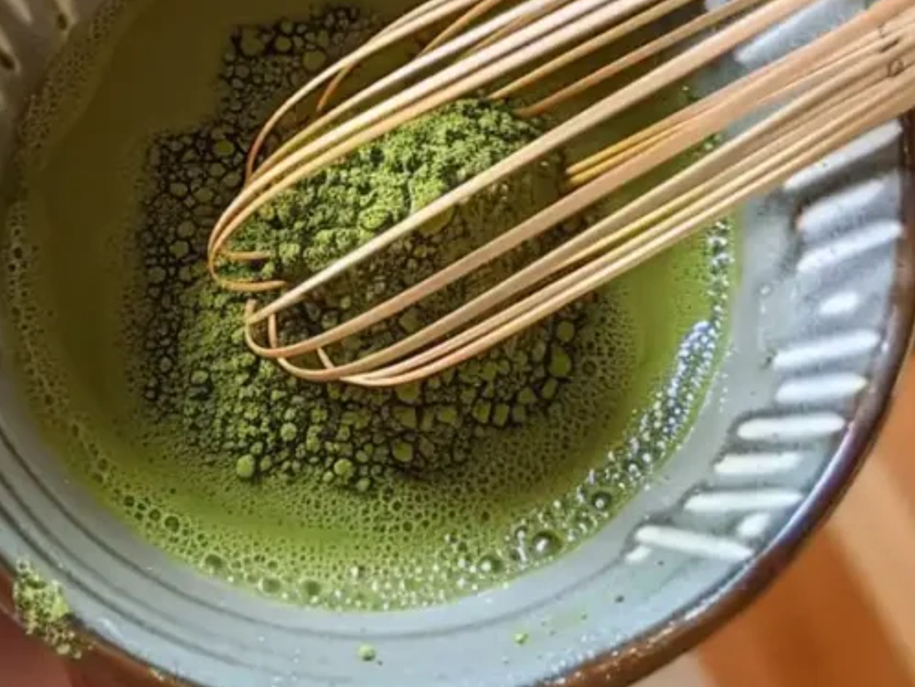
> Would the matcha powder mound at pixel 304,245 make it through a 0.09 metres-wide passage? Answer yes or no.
yes
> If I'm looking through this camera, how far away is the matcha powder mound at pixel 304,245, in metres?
0.354 metres
